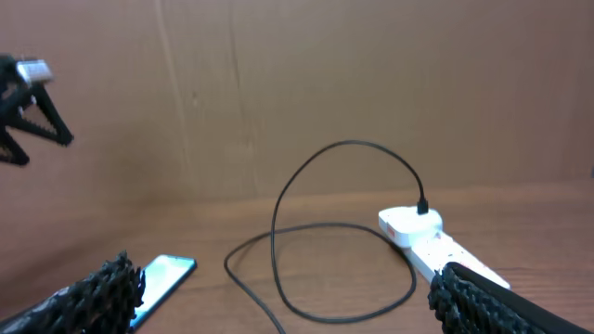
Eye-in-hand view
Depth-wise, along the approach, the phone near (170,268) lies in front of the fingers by 0.267 m.
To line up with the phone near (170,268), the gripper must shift left.
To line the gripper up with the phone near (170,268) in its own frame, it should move 0.186 m to the left and 0.251 m down.
